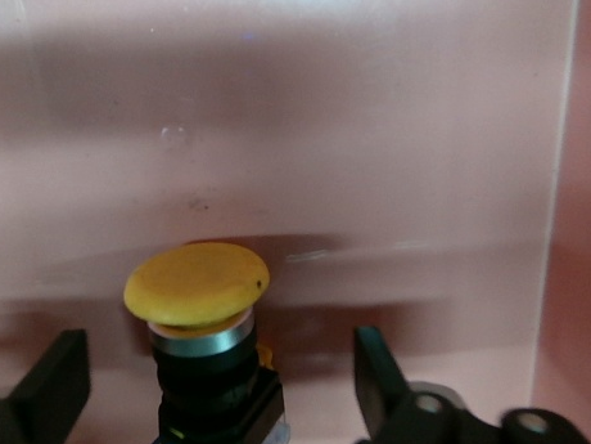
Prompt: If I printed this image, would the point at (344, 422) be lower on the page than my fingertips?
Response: yes

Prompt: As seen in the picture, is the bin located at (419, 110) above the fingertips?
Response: yes

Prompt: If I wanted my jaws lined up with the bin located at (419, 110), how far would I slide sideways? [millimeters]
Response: 58 mm right

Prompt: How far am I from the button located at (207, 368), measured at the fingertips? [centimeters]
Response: 3.3 cm

